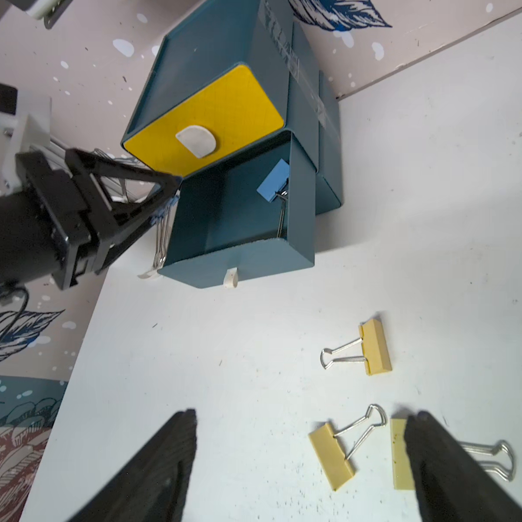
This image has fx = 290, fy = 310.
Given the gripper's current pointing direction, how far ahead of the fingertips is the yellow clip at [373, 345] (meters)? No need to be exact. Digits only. 0.18
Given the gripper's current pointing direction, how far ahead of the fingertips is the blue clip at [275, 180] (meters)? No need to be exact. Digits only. 0.32
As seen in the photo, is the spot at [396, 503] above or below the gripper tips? below
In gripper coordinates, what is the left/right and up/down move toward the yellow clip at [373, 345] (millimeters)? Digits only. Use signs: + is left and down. [-80, 132]
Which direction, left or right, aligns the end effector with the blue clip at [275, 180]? left
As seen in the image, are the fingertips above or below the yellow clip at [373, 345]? below
